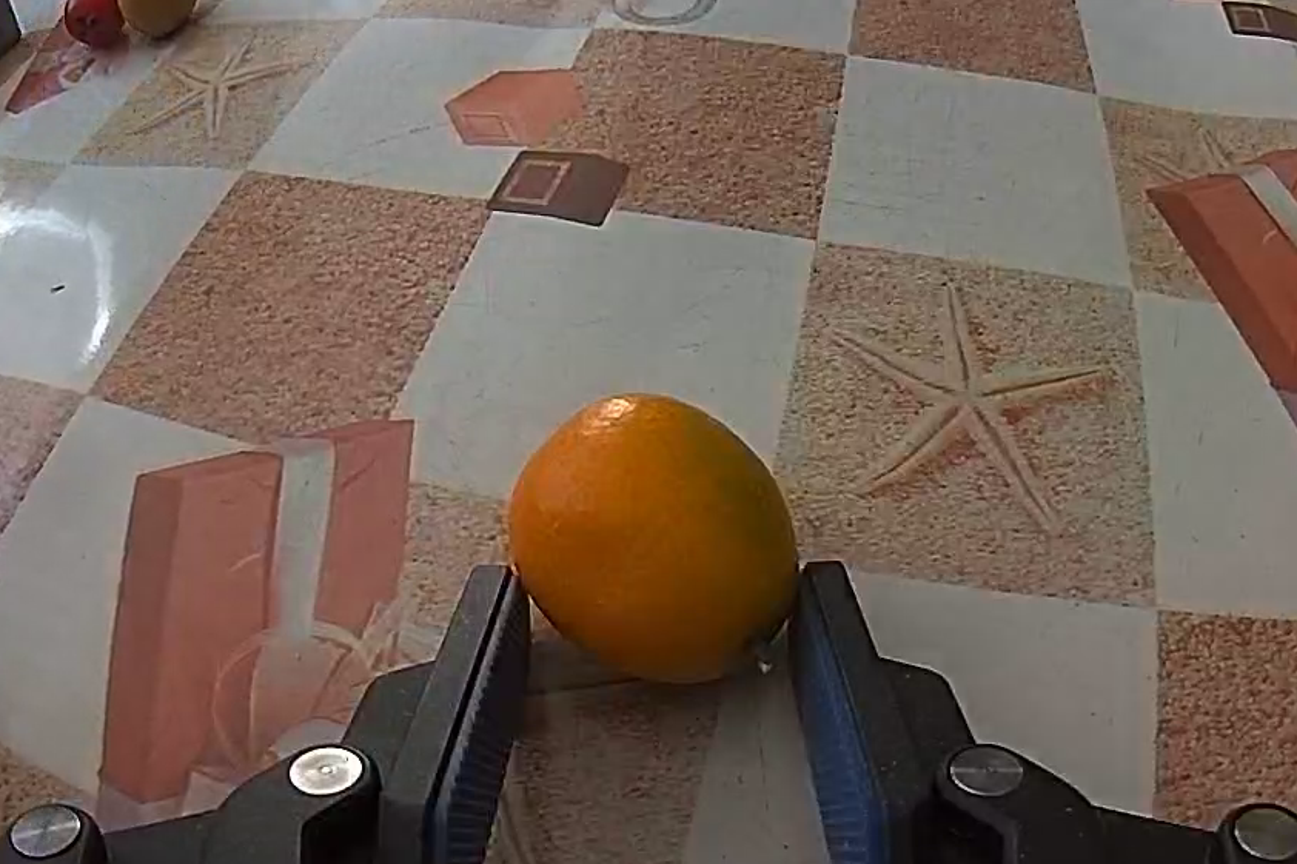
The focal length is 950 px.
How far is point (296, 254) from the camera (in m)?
0.18
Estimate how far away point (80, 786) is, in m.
0.11
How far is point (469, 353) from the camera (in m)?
0.16
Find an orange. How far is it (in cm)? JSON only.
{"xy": [656, 536], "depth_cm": 10.4}
